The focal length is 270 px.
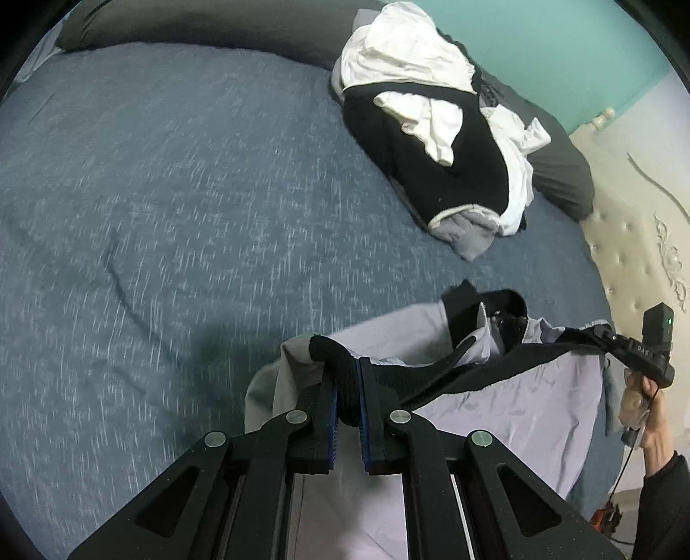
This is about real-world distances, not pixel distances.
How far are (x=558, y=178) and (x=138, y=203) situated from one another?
102.4 cm

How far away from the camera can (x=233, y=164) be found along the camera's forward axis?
22.3 centimetres

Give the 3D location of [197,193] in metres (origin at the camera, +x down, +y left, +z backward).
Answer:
(-0.088, 0.132, -0.196)

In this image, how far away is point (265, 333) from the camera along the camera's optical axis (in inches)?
7.23

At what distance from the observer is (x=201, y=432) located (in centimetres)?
13.5

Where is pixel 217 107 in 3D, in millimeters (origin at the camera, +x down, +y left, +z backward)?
(-232, 162, -241)

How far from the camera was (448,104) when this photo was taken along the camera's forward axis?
0.331 m

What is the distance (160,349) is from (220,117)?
265 millimetres

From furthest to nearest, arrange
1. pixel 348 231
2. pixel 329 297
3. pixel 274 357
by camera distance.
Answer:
pixel 348 231 → pixel 329 297 → pixel 274 357

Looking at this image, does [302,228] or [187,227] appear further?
[302,228]

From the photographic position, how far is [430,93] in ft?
1.050

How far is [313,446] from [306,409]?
0.017 meters

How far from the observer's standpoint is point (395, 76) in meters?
0.312

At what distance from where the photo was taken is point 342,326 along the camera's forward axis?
21.4 centimetres

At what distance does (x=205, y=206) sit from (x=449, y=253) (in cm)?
28.2

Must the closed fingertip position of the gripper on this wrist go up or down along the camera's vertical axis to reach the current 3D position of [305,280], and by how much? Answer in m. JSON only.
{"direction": "up", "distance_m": 0.046}

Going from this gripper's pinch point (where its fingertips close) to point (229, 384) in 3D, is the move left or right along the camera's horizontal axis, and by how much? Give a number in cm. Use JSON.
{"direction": "left", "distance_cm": 7.8}

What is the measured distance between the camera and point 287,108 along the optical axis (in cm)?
29.2

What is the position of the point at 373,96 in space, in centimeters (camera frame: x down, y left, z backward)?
(-29.1, -3.9, -31.2)

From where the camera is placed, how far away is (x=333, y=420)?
0.253 ft

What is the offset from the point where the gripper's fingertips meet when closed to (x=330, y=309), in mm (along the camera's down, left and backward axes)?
(-22, 14, -84)

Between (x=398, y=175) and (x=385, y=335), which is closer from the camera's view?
(x=385, y=335)

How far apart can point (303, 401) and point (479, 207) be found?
358 mm

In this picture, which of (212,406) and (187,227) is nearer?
(212,406)

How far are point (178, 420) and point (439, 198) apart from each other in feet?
1.129

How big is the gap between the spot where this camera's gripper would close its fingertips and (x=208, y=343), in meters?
0.098

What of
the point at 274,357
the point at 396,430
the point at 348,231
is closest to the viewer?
the point at 396,430
